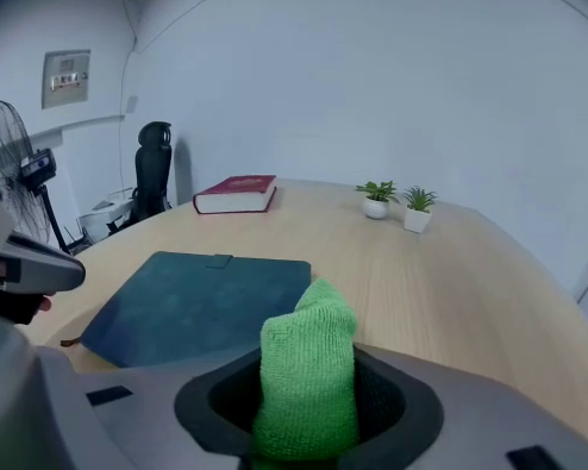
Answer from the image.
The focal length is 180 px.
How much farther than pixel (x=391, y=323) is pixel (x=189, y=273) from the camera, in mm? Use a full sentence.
The distance from the camera to pixel (x=189, y=273) minus the distance to pixel (x=391, y=323) comes out to 39 millimeters.
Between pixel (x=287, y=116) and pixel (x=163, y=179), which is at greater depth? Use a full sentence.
Comparing pixel (x=163, y=179) and pixel (x=287, y=116), the more distant object is pixel (x=163, y=179).
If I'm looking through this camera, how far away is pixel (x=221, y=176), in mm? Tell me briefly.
Pixel (x=221, y=176) is at a depth of 1232 millimeters.
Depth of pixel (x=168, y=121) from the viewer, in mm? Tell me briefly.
In camera coordinates, pixel (x=168, y=121) has a depth of 1331 millimeters.
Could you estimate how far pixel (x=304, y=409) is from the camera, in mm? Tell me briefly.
In camera coordinates, pixel (x=304, y=409) has a depth of 63 millimeters.
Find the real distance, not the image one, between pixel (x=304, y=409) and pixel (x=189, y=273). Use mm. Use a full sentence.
The vector from pixel (x=304, y=409) to pixel (x=189, y=273) has a length of 172 millimeters.
